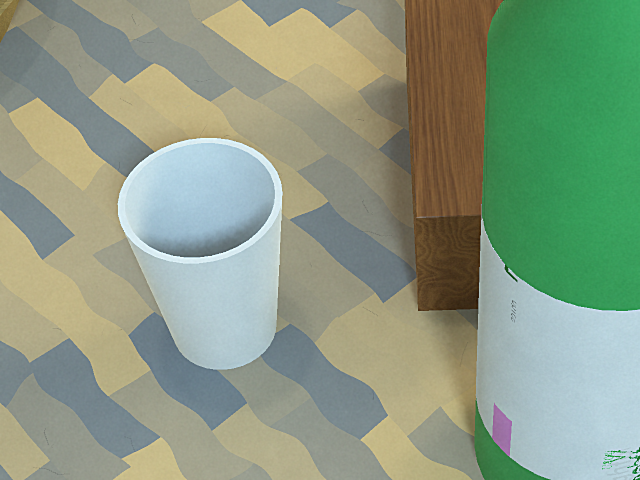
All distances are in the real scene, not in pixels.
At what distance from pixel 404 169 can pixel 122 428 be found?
195mm

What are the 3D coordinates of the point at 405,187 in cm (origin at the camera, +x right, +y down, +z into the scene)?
(4.2, -2.6, 73.3)

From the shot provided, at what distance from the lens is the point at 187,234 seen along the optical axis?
0.669 metres

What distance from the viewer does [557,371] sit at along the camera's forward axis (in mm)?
523

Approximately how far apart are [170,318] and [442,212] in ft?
0.416

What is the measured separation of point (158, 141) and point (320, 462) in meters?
0.210

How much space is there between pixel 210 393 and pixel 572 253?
0.241 meters

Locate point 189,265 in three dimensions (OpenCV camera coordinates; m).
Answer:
(-0.052, 0.010, 0.596)

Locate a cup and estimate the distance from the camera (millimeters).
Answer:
(204, 220), 667 millimeters

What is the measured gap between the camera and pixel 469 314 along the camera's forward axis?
682mm

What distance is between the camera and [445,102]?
0.674m

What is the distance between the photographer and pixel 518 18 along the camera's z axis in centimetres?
44.3

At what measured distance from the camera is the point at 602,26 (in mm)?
417

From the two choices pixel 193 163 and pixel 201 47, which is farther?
pixel 201 47

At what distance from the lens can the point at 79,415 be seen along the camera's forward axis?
0.660 m

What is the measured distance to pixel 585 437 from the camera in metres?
0.550

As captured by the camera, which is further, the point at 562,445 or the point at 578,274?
the point at 562,445

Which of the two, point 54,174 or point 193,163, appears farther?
point 54,174
